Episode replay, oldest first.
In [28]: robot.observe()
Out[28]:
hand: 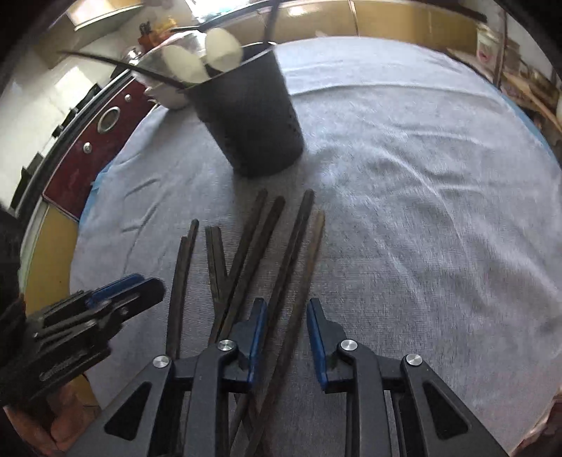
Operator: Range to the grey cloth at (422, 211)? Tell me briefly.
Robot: Estimated at 13 cm.
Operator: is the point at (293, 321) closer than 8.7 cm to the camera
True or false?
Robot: false
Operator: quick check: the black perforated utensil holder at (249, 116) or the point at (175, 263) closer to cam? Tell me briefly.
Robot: The black perforated utensil holder at (249, 116) is closer to the camera.
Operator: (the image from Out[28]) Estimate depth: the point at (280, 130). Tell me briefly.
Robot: Maybe 15 cm.
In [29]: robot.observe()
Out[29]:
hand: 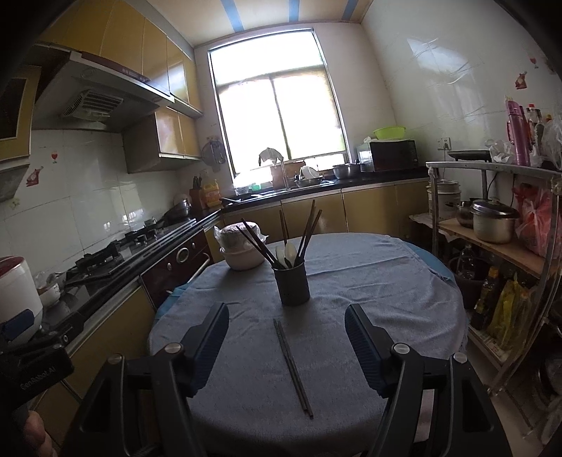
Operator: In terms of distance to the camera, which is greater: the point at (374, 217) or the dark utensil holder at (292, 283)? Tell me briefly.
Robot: The point at (374, 217) is farther.
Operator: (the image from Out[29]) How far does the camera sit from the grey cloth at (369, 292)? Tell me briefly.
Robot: That's 48 cm.
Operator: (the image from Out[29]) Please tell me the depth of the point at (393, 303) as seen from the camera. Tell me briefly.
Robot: The point at (393, 303) sits about 42 cm away.
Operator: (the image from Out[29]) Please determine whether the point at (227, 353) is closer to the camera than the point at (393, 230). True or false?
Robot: true
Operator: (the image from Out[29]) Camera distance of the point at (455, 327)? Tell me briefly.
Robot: Its depth is about 29 cm.
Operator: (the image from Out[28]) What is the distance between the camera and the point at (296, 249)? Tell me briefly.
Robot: Somewhere near 14 cm.
